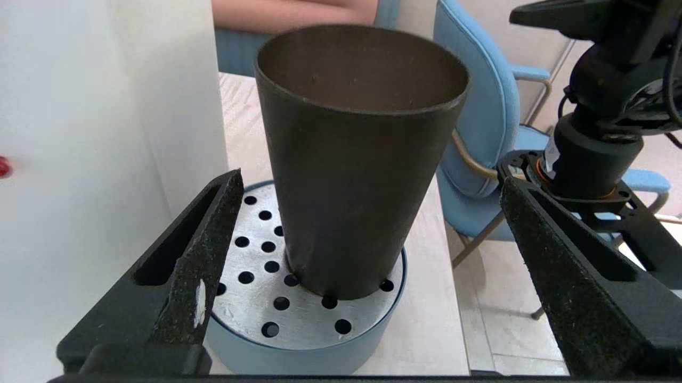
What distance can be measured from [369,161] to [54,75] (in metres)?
0.094

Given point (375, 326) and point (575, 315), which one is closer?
point (575, 315)

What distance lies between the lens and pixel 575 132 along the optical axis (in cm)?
37.6

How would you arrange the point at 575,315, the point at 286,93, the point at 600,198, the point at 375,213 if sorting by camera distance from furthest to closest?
the point at 600,198
the point at 375,213
the point at 286,93
the point at 575,315

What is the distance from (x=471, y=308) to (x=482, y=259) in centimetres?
20.9

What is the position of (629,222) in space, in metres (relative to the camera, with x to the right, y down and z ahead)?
(0.327, 0.029, 0.390)

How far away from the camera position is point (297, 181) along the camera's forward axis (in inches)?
4.92

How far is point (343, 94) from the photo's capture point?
0.160 metres

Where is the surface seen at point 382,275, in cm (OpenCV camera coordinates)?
(2.1, 4.0, 17.7)

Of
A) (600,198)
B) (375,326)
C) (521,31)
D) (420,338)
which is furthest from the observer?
(521,31)

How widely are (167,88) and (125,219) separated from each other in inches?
2.22

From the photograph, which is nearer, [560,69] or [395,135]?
[395,135]

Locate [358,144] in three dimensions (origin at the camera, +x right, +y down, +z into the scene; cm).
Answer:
(0.5, -1.6, 10.5)

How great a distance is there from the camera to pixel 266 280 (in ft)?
0.607

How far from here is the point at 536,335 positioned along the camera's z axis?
1.004m

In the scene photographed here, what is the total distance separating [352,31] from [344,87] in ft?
0.078

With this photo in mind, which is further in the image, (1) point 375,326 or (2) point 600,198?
(2) point 600,198

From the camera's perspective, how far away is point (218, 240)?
10.2 cm

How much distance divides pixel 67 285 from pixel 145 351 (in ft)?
0.351

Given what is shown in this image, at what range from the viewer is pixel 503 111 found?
611 millimetres

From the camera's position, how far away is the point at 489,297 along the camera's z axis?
3.568 feet

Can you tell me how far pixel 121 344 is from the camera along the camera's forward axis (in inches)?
2.40
